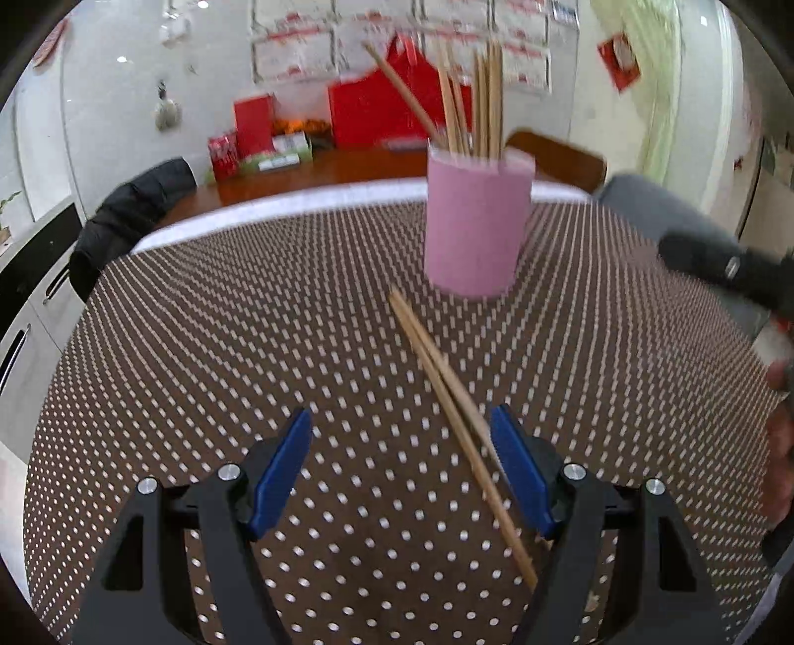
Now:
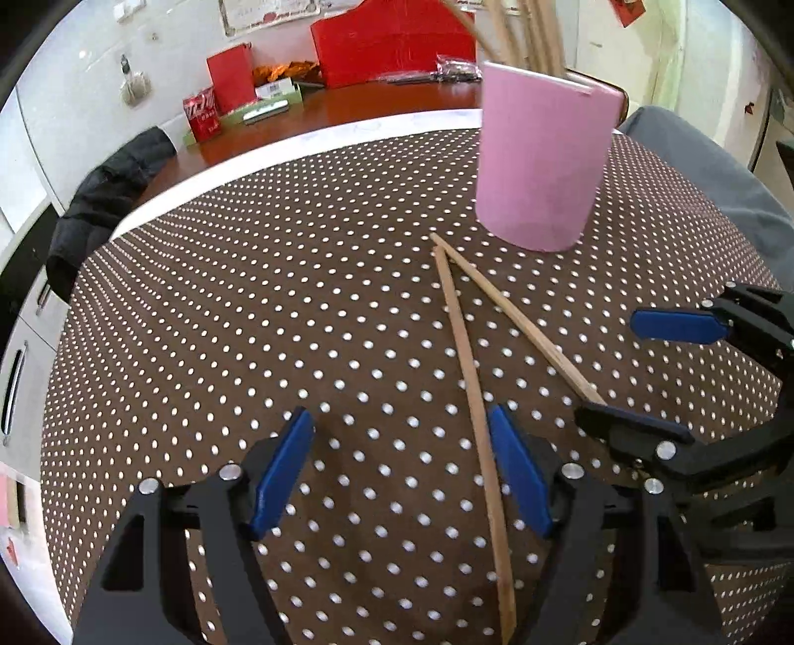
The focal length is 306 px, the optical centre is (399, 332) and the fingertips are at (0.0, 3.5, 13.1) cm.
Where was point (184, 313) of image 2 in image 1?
[190, 332]
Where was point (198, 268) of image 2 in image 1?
[204, 297]
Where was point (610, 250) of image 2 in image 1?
[533, 298]
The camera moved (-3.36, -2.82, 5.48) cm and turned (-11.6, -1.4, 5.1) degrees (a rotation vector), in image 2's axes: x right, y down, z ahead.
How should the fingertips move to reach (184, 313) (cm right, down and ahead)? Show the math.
Same point in image 1: (190, 332)
Lens distortion: too large to triangulate
Depth ≈ 16.6 cm
Right of the camera ≈ -14.2 cm
Down from the camera ≈ -1.2 cm
From the fingertips = (right, down, depth) − fingertips = (-14.2, -1.2, 16.6) − (0.0, 3.5, 13.1) = (-14.2, -4.7, 3.5) cm
Between the fingers? no
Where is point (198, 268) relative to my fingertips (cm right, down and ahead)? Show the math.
Same point in image 1: (204, 297)
Lens distortion: too large to triangulate
Depth ≈ 18.9 cm
Right of the camera ≈ -15.0 cm
Down from the camera ≈ -4.8 cm
From the fingertips = (right, down, depth) − fingertips = (-15.0, -4.8, 18.9) − (0.0, 3.5, 13.1) = (-15.0, -8.3, 5.8) cm
Between the fingers? no
